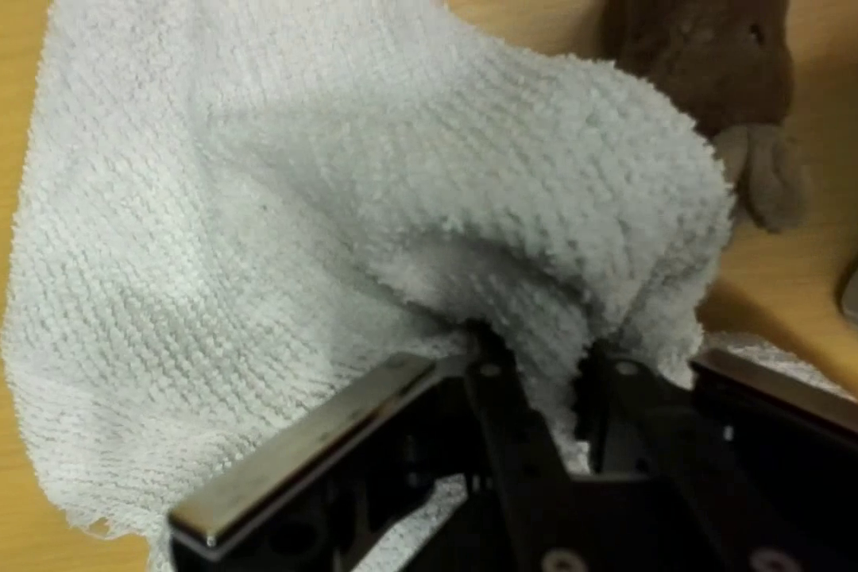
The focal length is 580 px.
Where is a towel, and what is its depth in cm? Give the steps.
Location: (250, 217)
Endpoints: (9, 285), (707, 285)
Span in pixels = 707 - 9 = 698 px
Real span ≈ 19.6 cm
Distance = focal length × real span / span in pixels = 580 × 19.6 / 698 = 16.3 cm
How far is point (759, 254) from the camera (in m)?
0.20
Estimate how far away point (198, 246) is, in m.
0.17
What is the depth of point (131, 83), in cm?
16.4
